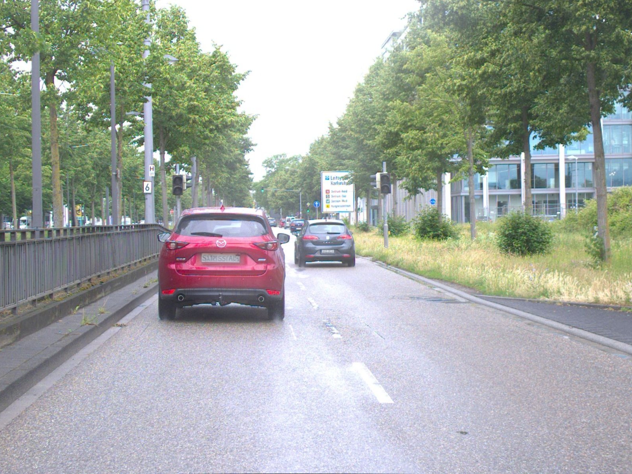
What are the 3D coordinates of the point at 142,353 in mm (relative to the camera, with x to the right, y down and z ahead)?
(-1966, 1317, 15323)

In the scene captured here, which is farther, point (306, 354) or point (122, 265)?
point (122, 265)

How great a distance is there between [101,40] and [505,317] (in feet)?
27.3

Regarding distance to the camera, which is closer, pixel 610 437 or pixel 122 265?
pixel 610 437

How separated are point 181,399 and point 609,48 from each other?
2437 centimetres

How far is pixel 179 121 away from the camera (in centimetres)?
5204

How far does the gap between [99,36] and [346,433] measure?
13.2m

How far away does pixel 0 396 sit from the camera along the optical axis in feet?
34.4

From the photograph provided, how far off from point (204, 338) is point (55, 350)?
10.9ft

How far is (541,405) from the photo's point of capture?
36.6ft

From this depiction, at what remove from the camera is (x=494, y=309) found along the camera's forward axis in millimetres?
23454

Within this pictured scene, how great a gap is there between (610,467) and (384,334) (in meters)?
9.62

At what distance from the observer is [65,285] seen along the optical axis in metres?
18.3

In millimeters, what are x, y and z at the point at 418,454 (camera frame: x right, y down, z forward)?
(668, 1404, 8828)

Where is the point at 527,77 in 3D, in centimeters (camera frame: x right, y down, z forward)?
(558, -419, 3588)

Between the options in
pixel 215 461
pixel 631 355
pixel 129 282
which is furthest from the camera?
pixel 129 282

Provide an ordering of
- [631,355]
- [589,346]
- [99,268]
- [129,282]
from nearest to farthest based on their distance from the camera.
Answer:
[631,355]
[589,346]
[99,268]
[129,282]

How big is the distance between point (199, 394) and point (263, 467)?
10.8 feet

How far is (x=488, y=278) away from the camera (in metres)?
29.0

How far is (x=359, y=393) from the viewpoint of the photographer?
11.8 metres

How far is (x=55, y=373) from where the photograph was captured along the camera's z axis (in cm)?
1261

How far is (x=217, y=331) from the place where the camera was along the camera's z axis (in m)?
18.2

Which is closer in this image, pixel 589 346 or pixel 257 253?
pixel 589 346
